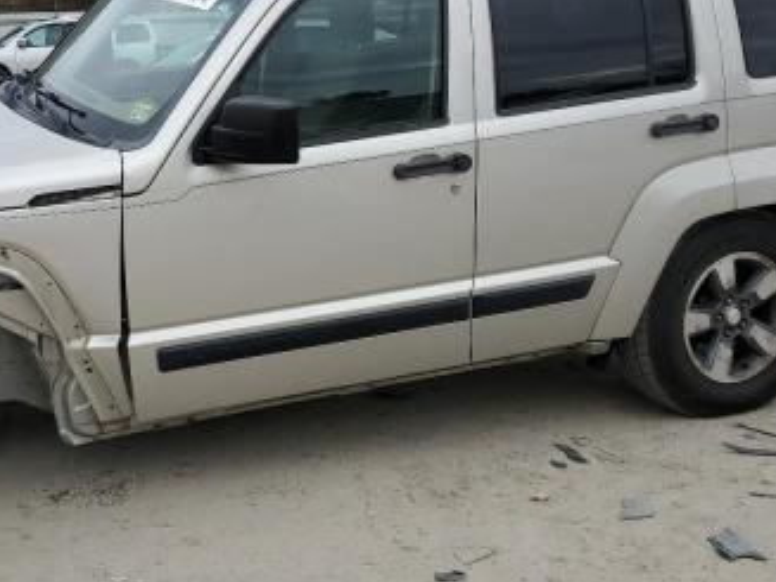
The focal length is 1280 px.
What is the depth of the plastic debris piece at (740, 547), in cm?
395.5
